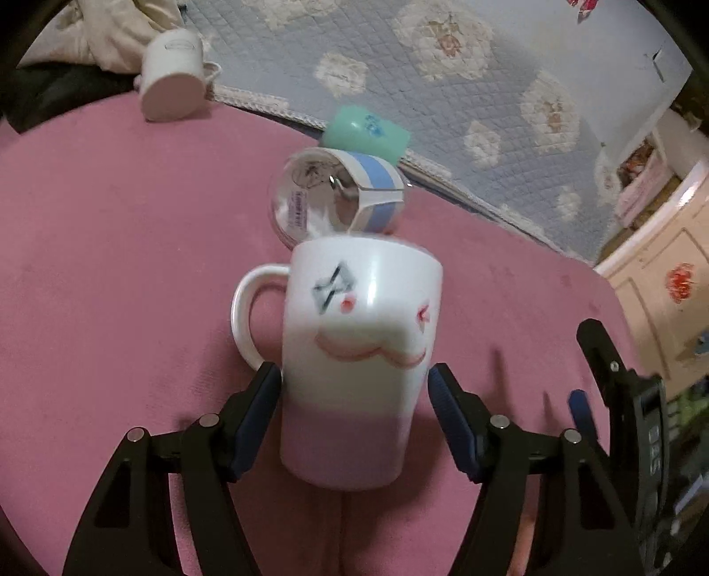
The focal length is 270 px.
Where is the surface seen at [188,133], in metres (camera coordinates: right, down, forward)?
(-0.166, -0.165, 0.202)

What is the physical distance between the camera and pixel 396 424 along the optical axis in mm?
98

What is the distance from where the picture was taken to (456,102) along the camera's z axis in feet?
1.230

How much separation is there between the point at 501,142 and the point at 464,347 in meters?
0.455

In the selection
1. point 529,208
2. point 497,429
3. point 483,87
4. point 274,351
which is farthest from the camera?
point 529,208

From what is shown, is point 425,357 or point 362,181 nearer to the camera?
point 425,357

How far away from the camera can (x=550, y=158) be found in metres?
0.429

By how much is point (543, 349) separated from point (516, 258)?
0.185 meters

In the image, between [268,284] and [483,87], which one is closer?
[268,284]

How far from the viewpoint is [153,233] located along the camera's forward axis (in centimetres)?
13.7

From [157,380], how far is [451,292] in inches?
9.22

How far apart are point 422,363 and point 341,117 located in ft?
0.882

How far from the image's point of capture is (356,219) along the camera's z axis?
0.175 metres

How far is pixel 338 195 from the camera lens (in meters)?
0.169

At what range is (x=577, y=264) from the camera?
19.23 inches

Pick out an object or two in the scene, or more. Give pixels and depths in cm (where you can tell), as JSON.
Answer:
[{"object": "white mug", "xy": [173, 79]}, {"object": "green cup", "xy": [365, 132], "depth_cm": 25.5}, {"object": "pink blanket", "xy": [111, 266]}]

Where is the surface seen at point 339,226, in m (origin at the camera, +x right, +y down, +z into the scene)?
(-0.009, -0.046, 0.177)

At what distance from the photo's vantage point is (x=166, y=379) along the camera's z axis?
0.103 meters
